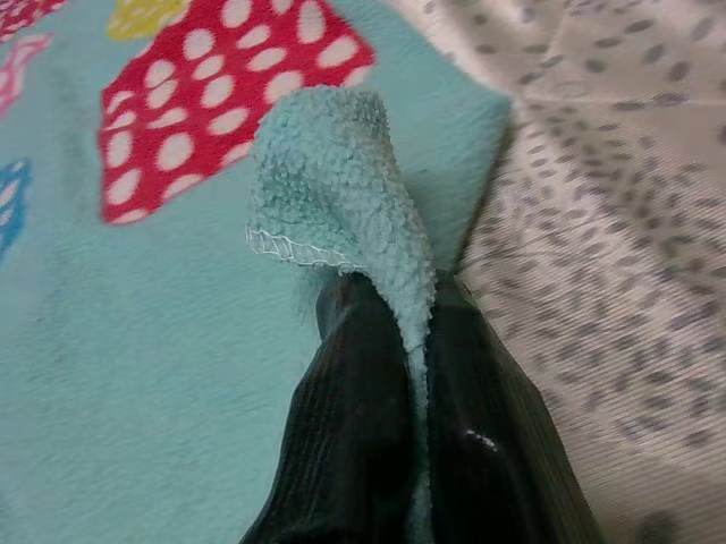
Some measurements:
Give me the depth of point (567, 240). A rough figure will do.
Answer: about 11 cm
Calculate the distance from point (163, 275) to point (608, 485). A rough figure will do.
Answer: about 13 cm
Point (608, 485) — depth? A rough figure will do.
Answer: about 9 cm
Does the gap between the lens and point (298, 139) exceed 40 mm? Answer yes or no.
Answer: yes
